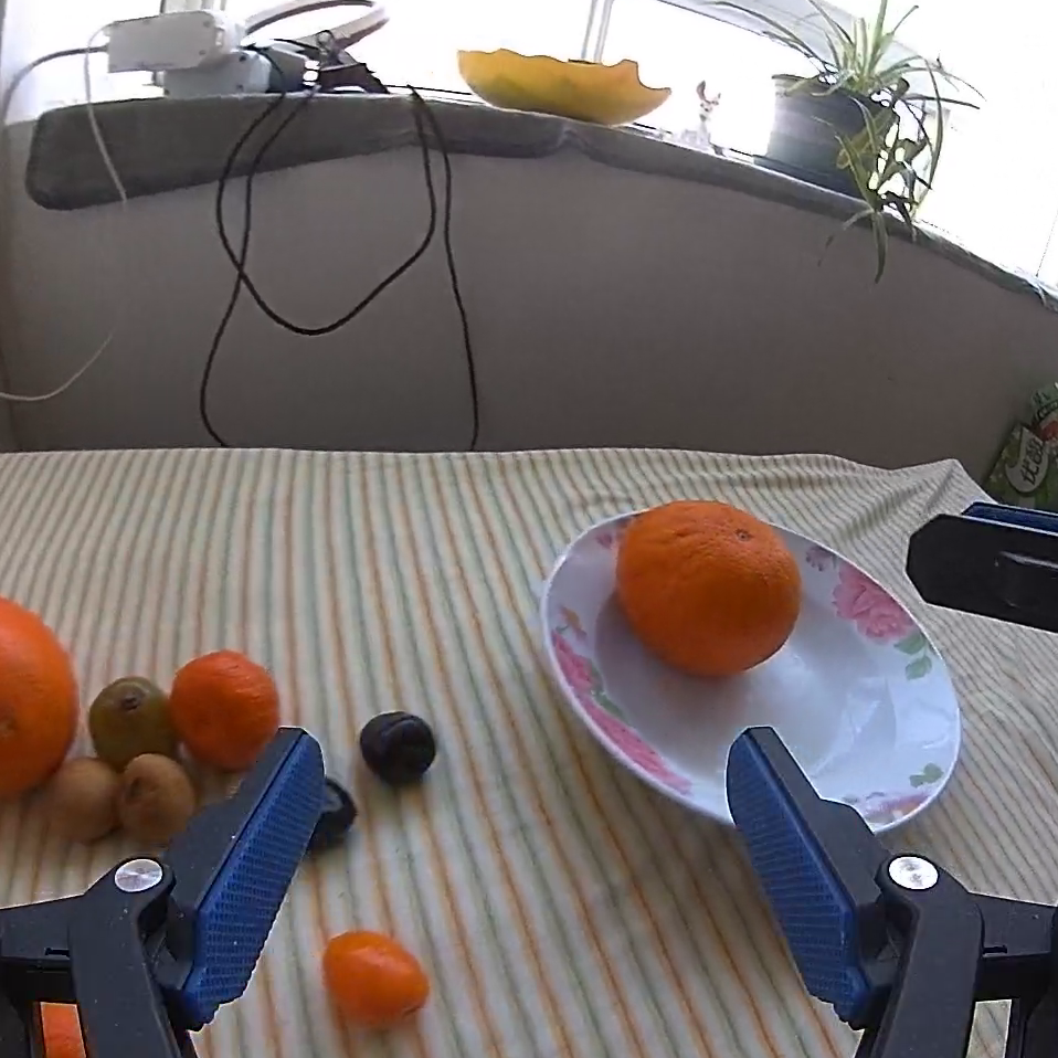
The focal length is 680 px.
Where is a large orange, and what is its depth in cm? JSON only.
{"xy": [708, 585], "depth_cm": 23.1}
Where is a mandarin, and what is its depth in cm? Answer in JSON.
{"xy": [225, 709], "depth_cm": 18.8}
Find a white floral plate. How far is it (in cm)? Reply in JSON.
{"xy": [871, 709], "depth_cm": 25.2}
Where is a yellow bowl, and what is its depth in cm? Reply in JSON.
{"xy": [560, 84], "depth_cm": 44.2}
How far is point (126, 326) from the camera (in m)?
0.45
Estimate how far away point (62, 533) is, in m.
0.27
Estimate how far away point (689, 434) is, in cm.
65.2
